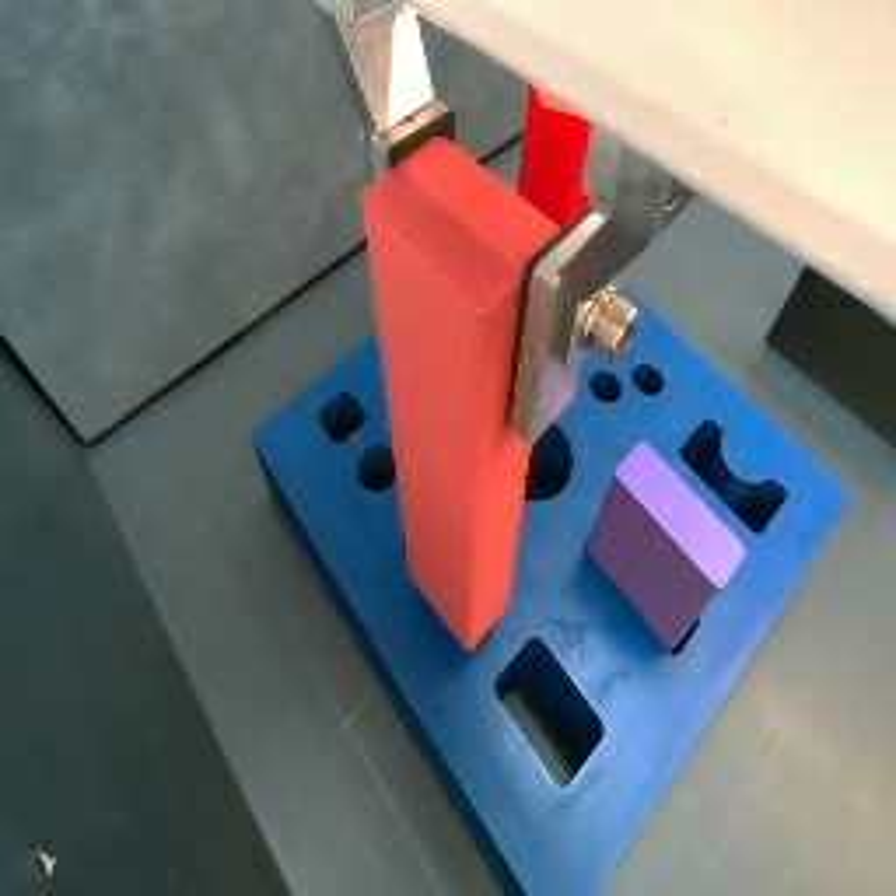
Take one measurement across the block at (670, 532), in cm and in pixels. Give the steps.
True size ≈ 5.1 cm
Opposite edges: (617, 586), (701, 502)
Size in the image = sqrt((701 - 617)^2 + (586 - 502)^2) = 119 px
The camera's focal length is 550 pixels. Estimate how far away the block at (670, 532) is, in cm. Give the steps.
Depth = focal length * true size / size in the image = 550 * 5.1 / 119 = 23.6 cm
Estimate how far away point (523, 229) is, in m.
0.12
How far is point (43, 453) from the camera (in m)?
0.30
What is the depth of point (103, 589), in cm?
27.0
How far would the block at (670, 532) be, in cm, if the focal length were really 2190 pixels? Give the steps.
Depth = focal length * true size / size in the image = 2190 * 5.1 / 119 = 93.9 cm
